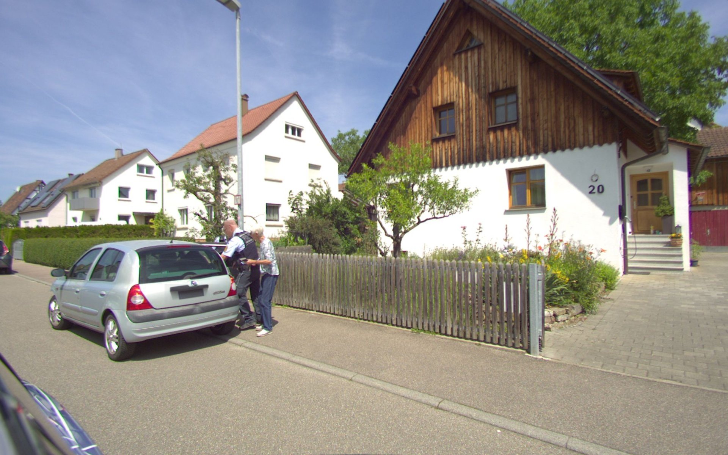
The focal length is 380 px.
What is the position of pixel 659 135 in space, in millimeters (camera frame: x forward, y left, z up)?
(10190, -8119, 2364)

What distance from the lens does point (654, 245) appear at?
1158 cm

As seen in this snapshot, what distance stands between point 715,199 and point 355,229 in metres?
19.2

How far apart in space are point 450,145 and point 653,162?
6534 mm

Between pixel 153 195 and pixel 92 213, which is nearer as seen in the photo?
pixel 92 213

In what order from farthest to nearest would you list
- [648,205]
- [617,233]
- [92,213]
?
[92,213], [648,205], [617,233]

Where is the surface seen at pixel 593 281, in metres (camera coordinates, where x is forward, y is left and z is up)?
(6.41, -3.98, -0.91)

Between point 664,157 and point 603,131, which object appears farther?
point 664,157

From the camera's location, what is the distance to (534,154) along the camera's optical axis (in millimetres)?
11767

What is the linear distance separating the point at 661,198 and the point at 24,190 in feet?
251

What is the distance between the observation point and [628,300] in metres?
7.31

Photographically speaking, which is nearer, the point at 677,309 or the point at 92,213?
the point at 677,309

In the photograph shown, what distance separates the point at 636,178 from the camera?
43.2ft

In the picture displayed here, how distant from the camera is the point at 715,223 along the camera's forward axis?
19.8 metres

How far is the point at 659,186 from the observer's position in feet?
45.5

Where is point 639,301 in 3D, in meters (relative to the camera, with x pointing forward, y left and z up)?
(7.20, -5.35, -1.39)

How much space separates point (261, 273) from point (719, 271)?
13229mm

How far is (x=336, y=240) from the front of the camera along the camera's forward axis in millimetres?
14872

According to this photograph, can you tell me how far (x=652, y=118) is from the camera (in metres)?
9.26

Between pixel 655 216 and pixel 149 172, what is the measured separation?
141 feet

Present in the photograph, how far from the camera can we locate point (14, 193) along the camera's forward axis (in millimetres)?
60475

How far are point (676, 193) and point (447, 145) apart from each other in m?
7.19

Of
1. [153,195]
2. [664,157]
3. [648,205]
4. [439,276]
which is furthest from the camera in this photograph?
[153,195]
